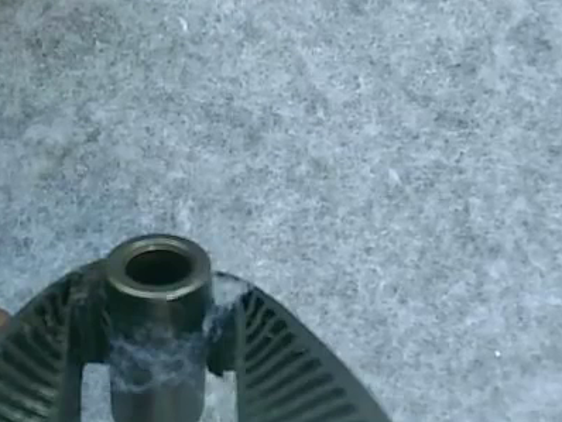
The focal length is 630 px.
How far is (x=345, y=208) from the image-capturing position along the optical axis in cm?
15.3

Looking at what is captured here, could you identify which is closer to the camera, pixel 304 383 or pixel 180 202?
pixel 304 383

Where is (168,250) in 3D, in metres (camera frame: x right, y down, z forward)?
(-0.020, 0.007, 0.115)

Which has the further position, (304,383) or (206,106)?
(206,106)

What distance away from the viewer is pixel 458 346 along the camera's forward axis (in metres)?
0.150

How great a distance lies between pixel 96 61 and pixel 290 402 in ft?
0.336

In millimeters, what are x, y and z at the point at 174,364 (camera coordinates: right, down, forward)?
(-18, 26, 111)

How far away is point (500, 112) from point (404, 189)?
3.0cm

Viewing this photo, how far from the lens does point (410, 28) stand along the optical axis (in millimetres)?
160

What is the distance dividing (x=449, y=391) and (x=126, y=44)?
113mm

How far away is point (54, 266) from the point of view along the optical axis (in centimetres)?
15.0

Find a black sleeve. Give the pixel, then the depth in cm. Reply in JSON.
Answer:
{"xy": [157, 267], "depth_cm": 11.7}

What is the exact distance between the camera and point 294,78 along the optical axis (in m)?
0.157

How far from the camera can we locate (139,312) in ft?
0.342

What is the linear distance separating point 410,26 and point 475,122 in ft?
0.095

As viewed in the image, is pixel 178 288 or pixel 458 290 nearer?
pixel 178 288

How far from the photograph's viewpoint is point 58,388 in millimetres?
92

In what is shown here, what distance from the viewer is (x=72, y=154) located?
15.3 centimetres
